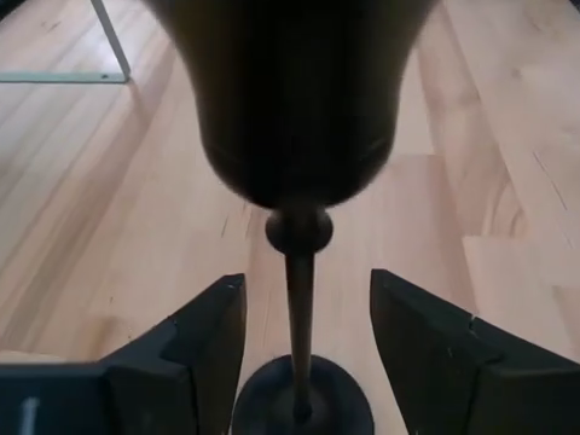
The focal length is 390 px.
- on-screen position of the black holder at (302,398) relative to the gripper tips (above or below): below
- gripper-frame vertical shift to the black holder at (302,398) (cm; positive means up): -6.1
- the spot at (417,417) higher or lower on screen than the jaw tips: lower
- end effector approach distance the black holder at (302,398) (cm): 2.3
